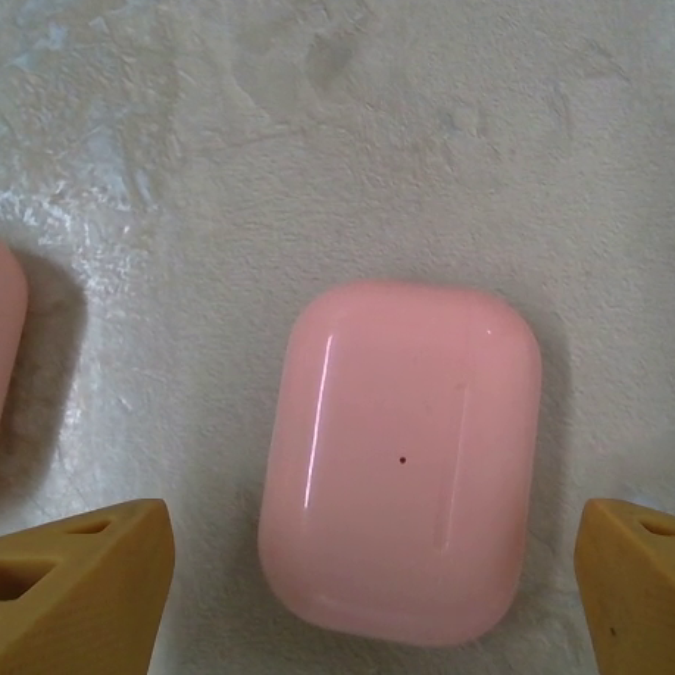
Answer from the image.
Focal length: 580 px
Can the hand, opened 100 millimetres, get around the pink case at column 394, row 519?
yes

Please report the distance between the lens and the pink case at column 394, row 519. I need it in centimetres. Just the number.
9

